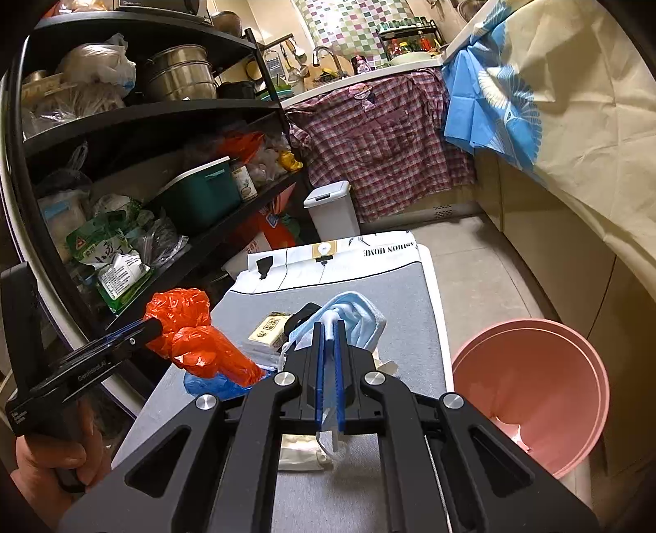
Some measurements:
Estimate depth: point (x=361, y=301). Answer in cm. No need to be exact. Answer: 14 centimeters
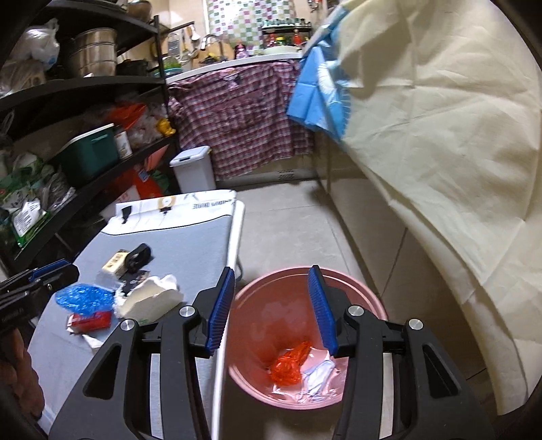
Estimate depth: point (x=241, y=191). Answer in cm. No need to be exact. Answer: 131 centimeters
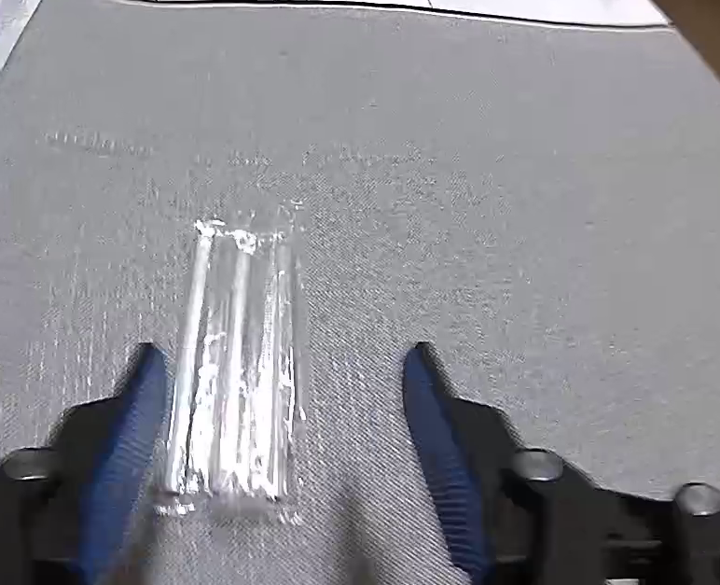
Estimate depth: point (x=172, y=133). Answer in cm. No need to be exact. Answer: 22 centimeters
